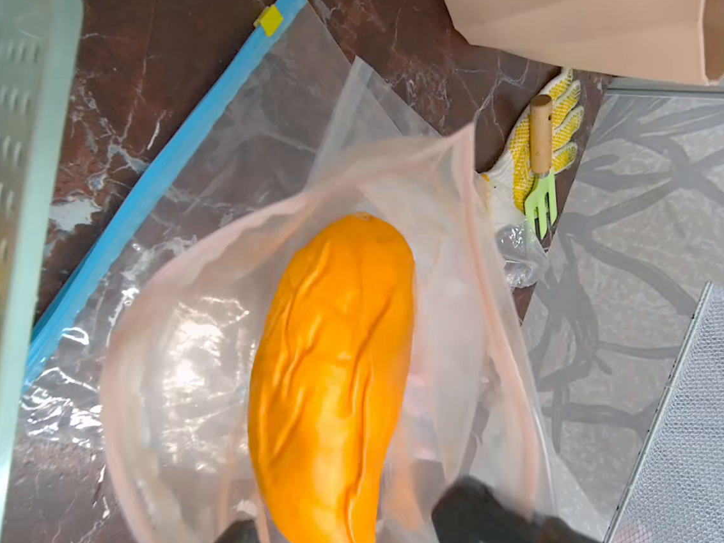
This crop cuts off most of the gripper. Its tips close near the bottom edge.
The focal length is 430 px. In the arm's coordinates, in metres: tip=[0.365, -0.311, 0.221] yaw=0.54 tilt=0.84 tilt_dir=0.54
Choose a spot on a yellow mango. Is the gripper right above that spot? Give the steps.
Yellow mango: pixel (330, 367)
Where the gripper would land: (95, 276)
Error right in the image ≈ 0.036 m
Error up in the image ≈ -0.006 m
Image right, in the arm's axes = (cos(yaw), sin(yaw)) = (cos(0.54), sin(0.54)) = (0.858, 0.514)
Image up, in the arm's axes = (-sin(yaw), cos(yaw)) = (-0.514, 0.858)
Move = error right × image right + error up × image up = 0.036 × (0.858, 0.514) + (-0.006) × (-0.514, 0.858) = (0.034, 0.013) m
New position = tip + move = (0.365, -0.311) + (0.034, 0.013) = (0.399, -0.298) m
Length of the move = √(0.034² + 0.013²) = 0.036 m
Lined up (within 0.02 m)? 0.036 ≥ 0.02, so no
